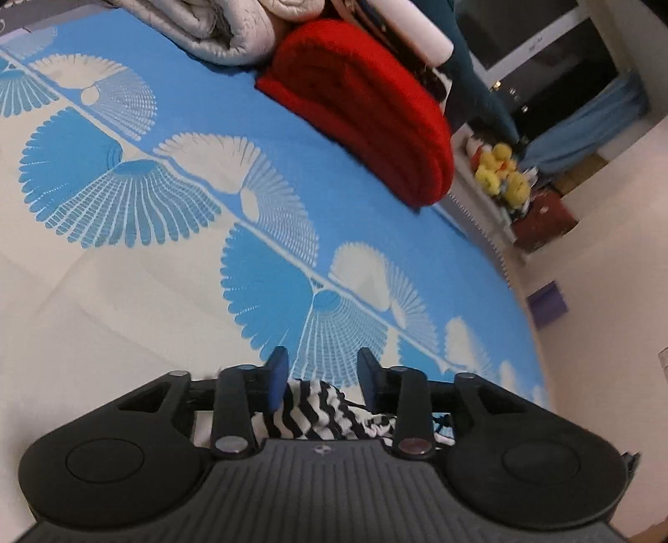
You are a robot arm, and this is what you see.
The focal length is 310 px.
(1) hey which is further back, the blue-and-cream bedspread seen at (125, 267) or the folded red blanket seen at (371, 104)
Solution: the folded red blanket
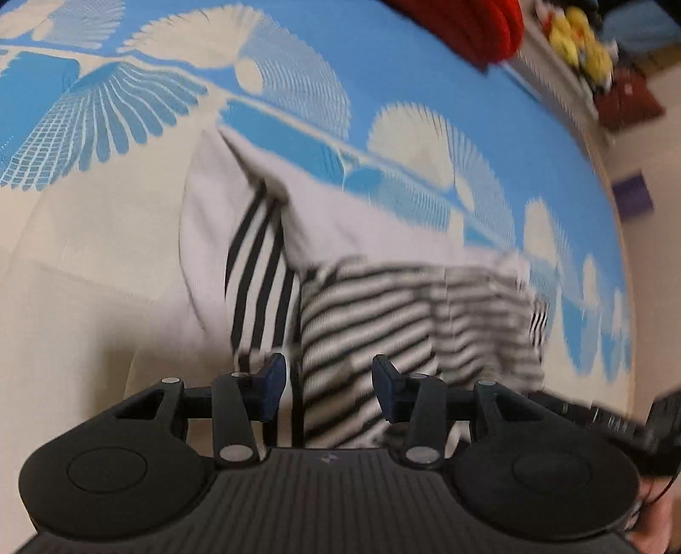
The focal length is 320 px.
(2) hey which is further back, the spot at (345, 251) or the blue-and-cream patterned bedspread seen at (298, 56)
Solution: the blue-and-cream patterned bedspread seen at (298, 56)
